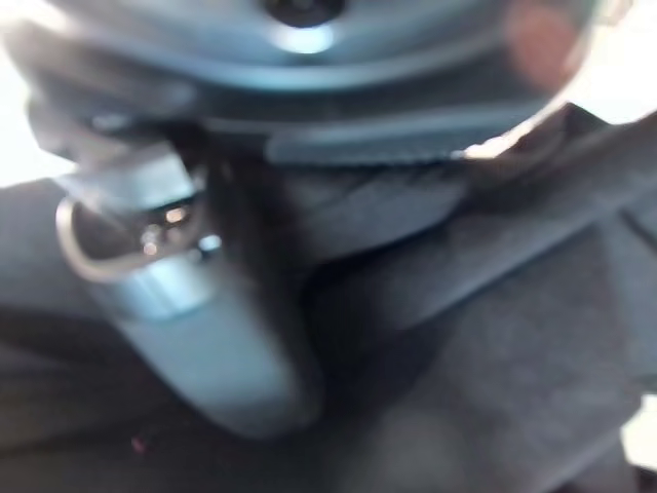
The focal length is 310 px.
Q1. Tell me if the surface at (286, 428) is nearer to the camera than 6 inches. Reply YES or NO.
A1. YES

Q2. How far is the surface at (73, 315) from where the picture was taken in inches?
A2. 3.3 inches

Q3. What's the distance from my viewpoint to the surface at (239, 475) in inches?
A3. 3.2 inches

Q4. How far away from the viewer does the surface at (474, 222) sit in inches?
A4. 3.2 inches

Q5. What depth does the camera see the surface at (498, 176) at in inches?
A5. 3.1 inches

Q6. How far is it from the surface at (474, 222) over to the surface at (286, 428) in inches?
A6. 2.7 inches

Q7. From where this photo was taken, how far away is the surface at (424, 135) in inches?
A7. 2.2 inches

